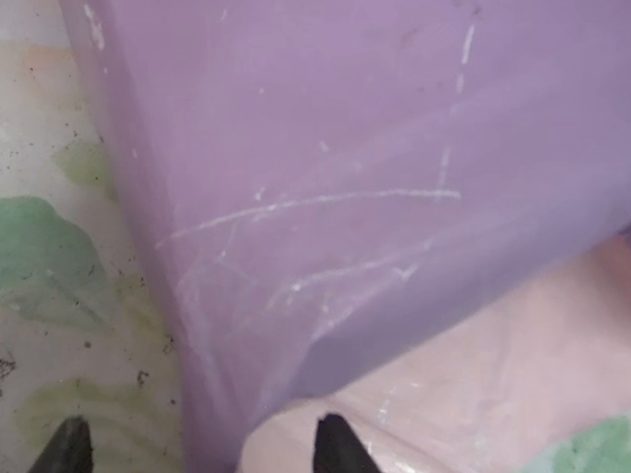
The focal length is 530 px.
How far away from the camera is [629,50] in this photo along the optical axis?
11.9 cm

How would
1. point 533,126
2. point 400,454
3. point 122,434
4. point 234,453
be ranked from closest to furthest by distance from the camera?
point 234,453 < point 533,126 < point 122,434 < point 400,454

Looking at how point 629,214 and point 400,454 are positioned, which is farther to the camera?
point 400,454

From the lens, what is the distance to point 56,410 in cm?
14.0

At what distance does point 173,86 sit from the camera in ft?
0.285

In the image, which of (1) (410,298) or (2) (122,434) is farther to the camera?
(2) (122,434)

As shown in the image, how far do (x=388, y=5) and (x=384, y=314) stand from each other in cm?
5.6

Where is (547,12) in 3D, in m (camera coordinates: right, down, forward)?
(0.046, -0.044, 0.115)

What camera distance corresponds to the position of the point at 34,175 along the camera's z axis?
149mm

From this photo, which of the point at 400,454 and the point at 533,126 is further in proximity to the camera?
the point at 400,454

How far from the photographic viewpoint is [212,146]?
0.087 meters

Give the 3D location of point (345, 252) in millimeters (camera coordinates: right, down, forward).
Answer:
(4, 2, 90)

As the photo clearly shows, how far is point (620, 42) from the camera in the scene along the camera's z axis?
119 mm

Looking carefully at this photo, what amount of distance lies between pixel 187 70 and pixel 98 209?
8.1 centimetres

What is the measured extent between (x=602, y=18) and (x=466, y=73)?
0.035m

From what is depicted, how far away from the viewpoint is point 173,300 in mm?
82

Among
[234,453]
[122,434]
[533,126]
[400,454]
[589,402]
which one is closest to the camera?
[234,453]

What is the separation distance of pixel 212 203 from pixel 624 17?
3.74 inches

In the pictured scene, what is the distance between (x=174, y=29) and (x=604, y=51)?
0.087m

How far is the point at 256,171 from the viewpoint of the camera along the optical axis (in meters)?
0.089

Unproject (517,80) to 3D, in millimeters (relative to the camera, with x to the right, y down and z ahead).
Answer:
(38, -29, 109)

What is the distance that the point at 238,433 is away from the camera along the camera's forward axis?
0.270 ft

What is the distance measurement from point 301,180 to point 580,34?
6.8 cm
